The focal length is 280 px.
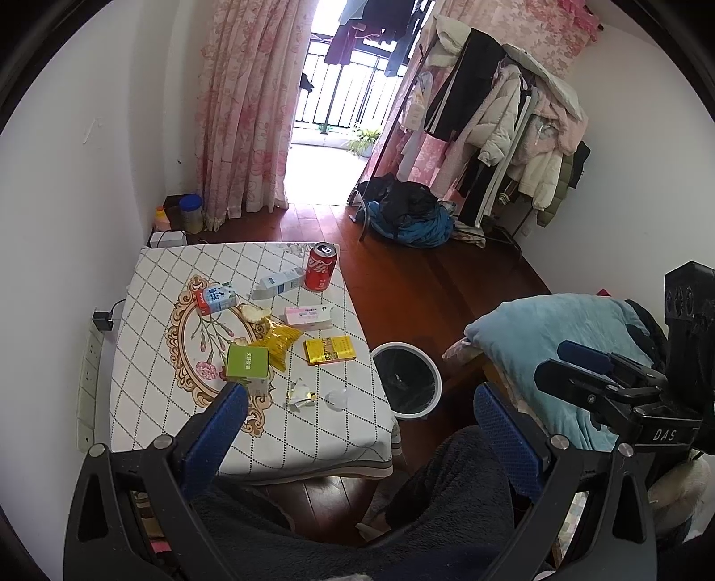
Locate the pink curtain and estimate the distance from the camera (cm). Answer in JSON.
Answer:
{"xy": [241, 111], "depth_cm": 92.5}

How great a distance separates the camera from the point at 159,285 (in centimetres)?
52.2

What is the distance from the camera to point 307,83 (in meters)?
1.458

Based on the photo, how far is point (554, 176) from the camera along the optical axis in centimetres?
123.1

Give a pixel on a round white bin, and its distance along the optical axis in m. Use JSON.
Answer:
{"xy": [408, 379], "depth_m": 0.898}

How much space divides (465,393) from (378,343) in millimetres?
450

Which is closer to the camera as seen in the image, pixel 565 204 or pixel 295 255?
pixel 295 255

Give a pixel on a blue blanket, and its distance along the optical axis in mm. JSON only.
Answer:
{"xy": [529, 331], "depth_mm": 642}

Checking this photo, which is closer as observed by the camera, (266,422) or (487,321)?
(266,422)

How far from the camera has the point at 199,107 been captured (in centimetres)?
83.6

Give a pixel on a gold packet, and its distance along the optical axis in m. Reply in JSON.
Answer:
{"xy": [330, 351], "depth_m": 0.552}

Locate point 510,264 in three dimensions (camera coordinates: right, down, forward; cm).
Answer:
(122.9, -32.1, 199.8)

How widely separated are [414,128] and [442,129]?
152 millimetres

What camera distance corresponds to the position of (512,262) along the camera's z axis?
6.725 feet

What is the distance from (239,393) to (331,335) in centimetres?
49.1

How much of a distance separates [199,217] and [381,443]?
135.6 centimetres

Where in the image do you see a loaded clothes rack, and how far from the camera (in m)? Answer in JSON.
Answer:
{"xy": [500, 124], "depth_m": 1.031}

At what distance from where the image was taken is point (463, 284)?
1.610m

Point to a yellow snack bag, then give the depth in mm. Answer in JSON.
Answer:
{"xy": [278, 342], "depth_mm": 492}

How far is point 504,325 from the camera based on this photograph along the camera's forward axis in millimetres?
681

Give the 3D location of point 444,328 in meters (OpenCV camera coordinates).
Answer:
(0.421, 0.124, 1.318)

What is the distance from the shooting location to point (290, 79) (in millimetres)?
949

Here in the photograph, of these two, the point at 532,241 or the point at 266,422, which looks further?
the point at 532,241
